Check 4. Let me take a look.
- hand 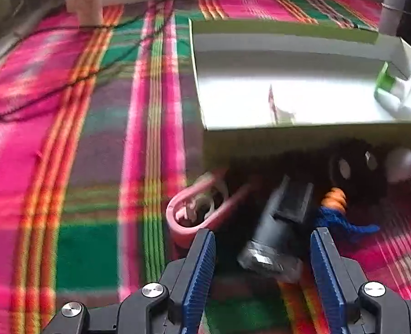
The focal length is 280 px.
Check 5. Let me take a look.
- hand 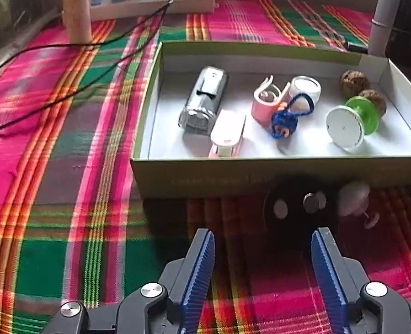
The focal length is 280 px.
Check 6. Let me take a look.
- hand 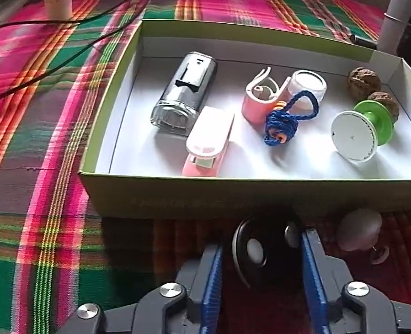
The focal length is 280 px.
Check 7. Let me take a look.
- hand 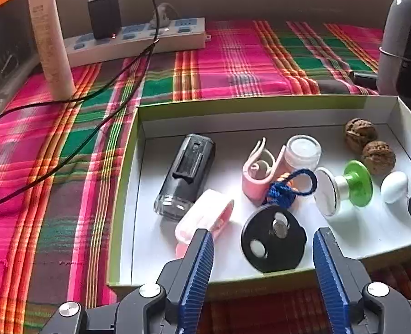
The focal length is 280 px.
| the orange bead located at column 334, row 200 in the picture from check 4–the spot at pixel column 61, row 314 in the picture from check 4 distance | 0.127 meters. |
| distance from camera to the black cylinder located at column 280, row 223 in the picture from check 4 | 0.115 meters. |
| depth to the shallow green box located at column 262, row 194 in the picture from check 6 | 0.117 meters. |
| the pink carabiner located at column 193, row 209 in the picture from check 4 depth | 0.132 meters. |
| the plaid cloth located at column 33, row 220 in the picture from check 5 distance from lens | 0.164 meters. |
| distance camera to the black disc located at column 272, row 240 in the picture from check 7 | 0.147 meters. |
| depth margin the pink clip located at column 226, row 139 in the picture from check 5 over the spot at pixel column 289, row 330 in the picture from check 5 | 0.049 meters. |
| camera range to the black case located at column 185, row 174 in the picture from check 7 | 0.186 meters. |
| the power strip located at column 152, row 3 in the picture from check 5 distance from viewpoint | 0.374 meters. |
